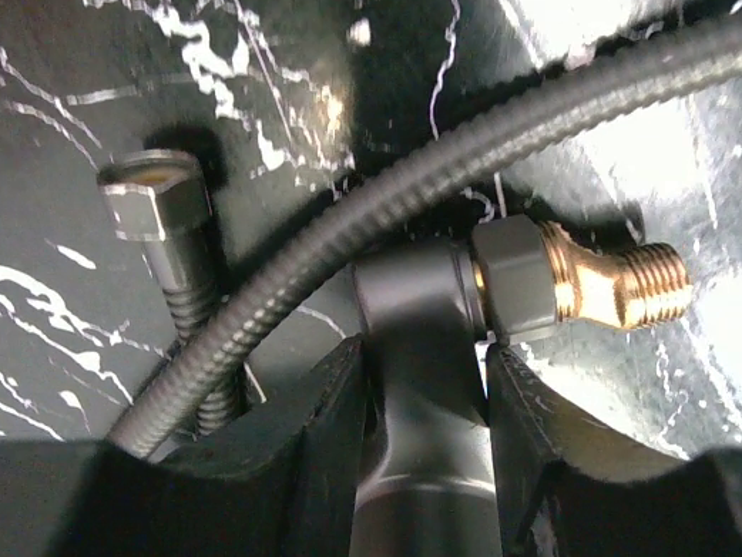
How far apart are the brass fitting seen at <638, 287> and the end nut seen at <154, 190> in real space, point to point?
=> 111 mm
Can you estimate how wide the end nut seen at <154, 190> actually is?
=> 21 mm
